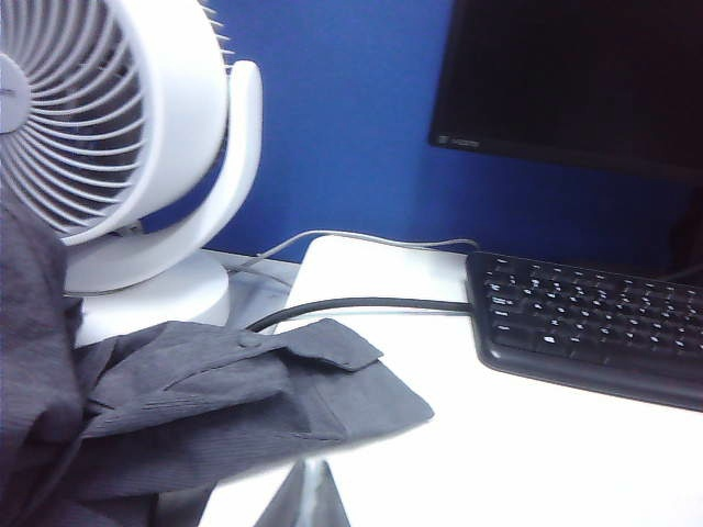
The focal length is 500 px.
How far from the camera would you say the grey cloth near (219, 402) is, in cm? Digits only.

21.8

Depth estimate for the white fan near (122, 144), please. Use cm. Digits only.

28.5

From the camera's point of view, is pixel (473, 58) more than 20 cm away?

Yes.

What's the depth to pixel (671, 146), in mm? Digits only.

397

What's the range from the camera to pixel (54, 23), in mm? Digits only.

266

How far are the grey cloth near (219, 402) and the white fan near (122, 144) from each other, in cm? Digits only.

16.3

